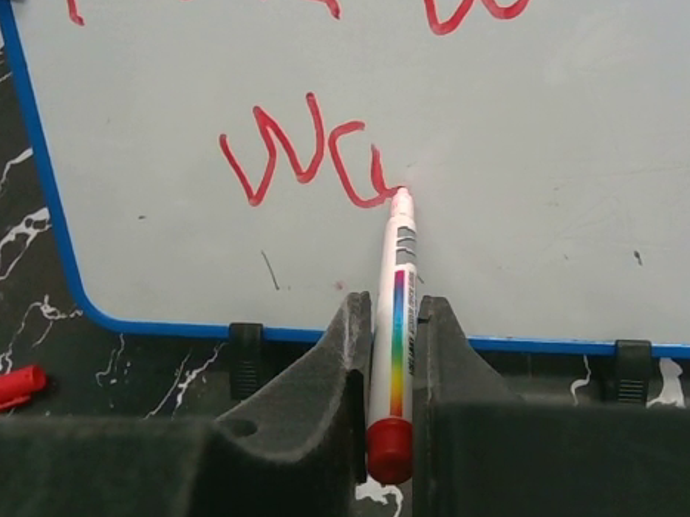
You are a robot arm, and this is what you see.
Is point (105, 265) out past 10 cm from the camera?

yes

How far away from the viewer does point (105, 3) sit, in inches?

approx. 8.9 in

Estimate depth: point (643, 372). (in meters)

approx. 0.234 m

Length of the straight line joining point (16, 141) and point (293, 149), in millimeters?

approx. 228 mm

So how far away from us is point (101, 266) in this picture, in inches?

approx. 10.8 in

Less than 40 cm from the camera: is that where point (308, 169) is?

yes

